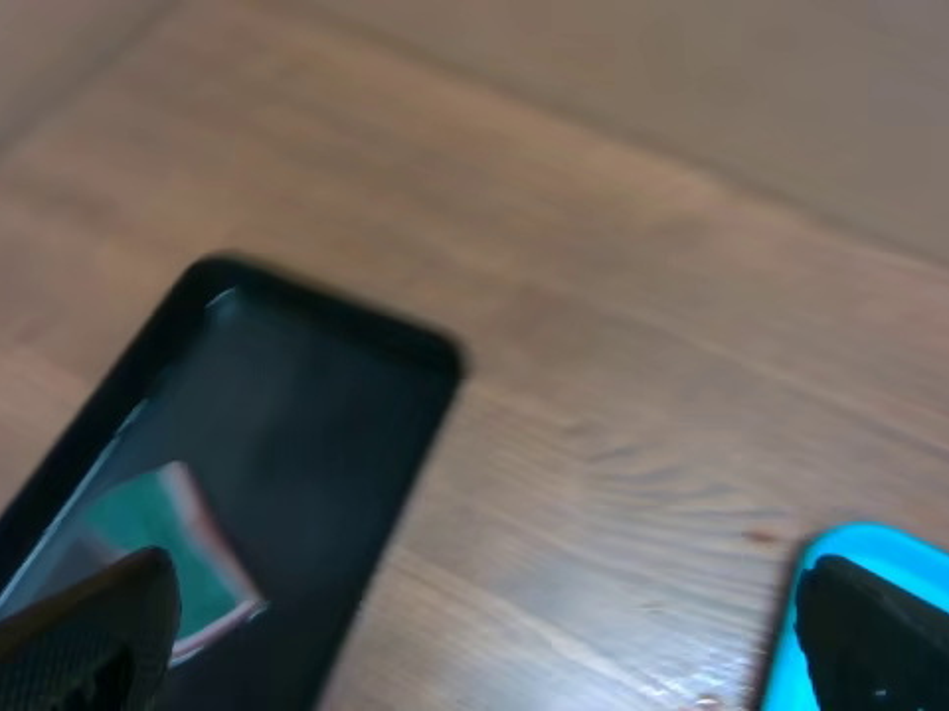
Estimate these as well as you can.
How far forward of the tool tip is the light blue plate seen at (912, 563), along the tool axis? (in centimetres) 21.4
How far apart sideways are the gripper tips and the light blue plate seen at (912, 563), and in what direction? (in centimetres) 24.9 right
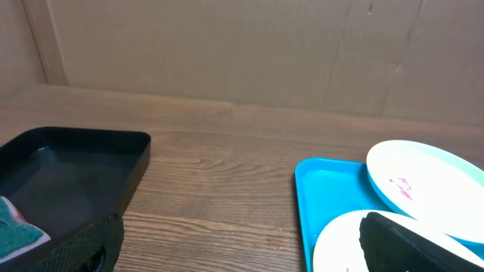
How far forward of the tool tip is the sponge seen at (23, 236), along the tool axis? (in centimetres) 9.2
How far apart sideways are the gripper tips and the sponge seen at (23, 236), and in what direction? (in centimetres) 20.5 left
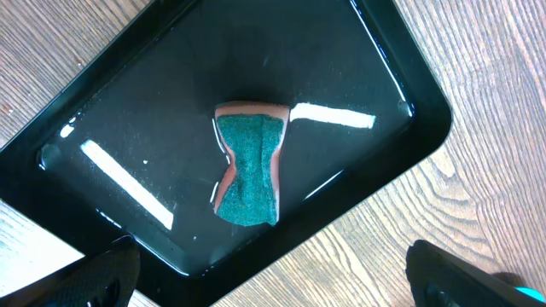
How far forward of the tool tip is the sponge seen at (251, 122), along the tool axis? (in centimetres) 10.4
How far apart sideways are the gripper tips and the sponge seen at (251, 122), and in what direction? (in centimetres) 1.5 left
